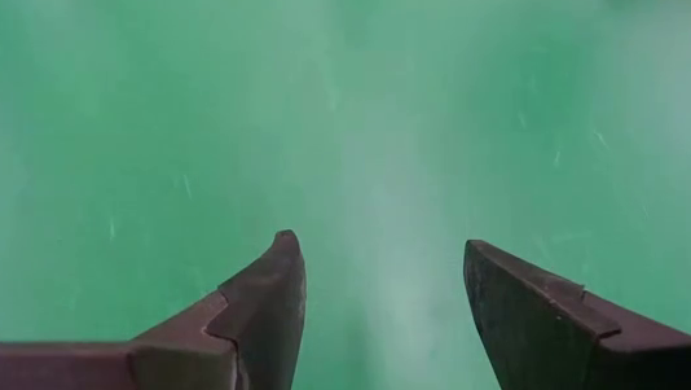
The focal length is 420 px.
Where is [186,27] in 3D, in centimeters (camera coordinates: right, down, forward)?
(-8.7, -9.2, 22.8)

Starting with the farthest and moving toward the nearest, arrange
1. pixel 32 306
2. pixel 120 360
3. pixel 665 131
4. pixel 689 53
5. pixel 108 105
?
1. pixel 689 53
2. pixel 665 131
3. pixel 108 105
4. pixel 32 306
5. pixel 120 360

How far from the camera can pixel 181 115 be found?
0.680 ft

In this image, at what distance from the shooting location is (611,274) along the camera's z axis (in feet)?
0.65

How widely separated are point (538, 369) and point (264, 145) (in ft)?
0.52

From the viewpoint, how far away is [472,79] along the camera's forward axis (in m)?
0.23

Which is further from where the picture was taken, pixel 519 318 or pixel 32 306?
pixel 32 306

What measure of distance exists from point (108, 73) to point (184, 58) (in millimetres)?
38

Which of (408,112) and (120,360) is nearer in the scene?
(120,360)

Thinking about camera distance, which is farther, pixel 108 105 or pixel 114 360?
pixel 108 105

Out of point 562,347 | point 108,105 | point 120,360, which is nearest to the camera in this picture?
point 120,360

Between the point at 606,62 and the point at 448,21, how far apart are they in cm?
9.9

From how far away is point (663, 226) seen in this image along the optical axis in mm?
211

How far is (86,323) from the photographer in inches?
6.63

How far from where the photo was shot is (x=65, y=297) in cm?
17.1

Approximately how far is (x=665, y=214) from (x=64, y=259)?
11.23 inches

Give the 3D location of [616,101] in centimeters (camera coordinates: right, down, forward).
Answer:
(15.7, -5.4, 23.9)

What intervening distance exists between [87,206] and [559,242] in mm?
218

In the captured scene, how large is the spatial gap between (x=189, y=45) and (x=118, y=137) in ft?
0.21

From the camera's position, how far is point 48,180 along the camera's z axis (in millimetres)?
189

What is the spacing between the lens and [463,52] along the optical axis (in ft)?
0.79

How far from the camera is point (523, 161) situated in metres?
0.22

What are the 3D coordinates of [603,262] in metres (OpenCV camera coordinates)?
(0.123, 0.032, 0.200)
